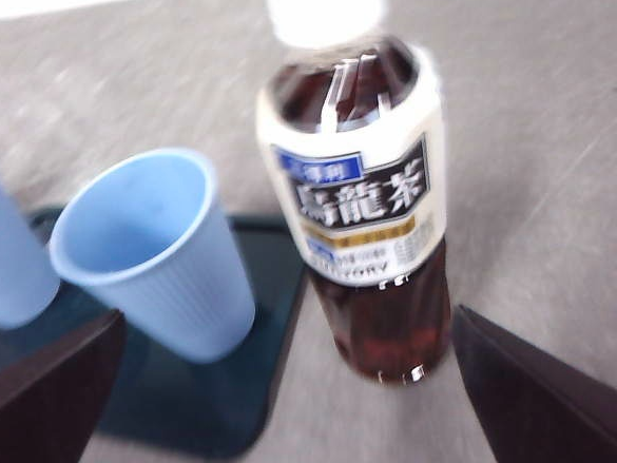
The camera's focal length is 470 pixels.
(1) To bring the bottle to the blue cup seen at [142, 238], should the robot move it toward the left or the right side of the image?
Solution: Left.
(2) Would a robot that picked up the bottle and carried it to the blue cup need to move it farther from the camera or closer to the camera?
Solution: Farther.
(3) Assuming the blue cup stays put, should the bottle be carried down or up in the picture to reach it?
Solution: Down.
